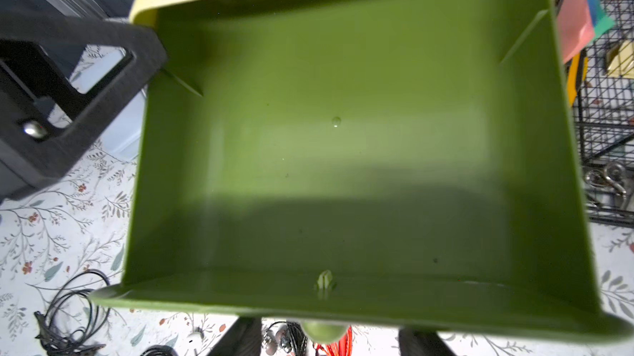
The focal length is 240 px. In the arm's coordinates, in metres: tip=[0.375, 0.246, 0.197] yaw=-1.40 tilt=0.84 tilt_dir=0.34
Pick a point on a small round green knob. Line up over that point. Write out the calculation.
Small round green knob: at (322, 332)
Where the gripper would land: (337, 319)
Gap right in the picture ≈ -0.007 m
Gap up in the picture ≈ -0.005 m
Picture right, in the arm's axes = (cos(yaw), sin(yaw)) = (cos(-1.40), sin(-1.40)) = (0.170, -0.985)
Picture up, in the arm's axes = (-sin(yaw), cos(yaw)) = (0.985, 0.170)
Move = gap right × picture right + gap up × picture up = -0.007 × (0.170, -0.985) + (-0.005) × (0.985, 0.170) = (-0.006, 0.006) m
Goal = tip + move = (0.375, 0.246) + (-0.006, 0.006) = (0.369, 0.252) m
Length of the move = √((-0.006)² + 0.006²) = 0.008 m
Lined up to begin with (within 0.02 m)? 0.008 < 0.02, so yes
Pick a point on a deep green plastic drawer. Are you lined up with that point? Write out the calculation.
Deep green plastic drawer: at (335, 161)
Where the gripper would land: (337, 319)
Gap right in the picture ≈ -0.004 m
Gap up in the picture ≈ 0.075 m
Picture right, in the arm's axes = (cos(yaw), sin(yaw)) = (cos(-1.40), sin(-1.40)) = (0.170, -0.985)
Picture up, in the arm's axes = (-sin(yaw), cos(yaw)) = (0.985, 0.170)
Move = gap right × picture right + gap up × picture up = -0.004 × (0.170, -0.985) + 0.075 × (0.985, 0.170) = (0.073, 0.017) m
Goal = tip + move = (0.375, 0.246) + (0.073, 0.017) = (0.448, 0.263) m
Length of the move = √(0.073² + 0.017²) = 0.075 m
Lined up (within 0.02 m)? 0.075 ≥ 0.02, so no
